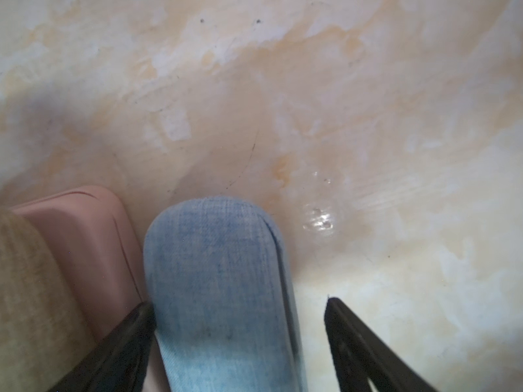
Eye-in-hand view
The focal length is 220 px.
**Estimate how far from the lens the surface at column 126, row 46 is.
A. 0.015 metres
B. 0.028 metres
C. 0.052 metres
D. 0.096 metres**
D.

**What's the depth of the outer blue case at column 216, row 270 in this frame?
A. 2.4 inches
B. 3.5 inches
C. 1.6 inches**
B.

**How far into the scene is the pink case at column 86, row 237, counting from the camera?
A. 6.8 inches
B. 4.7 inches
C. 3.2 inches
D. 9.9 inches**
C.

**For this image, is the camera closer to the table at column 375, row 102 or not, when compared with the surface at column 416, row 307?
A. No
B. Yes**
B.

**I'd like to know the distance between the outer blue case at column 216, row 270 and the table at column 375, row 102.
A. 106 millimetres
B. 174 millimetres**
A.

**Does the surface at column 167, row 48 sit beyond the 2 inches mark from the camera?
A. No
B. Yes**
B.

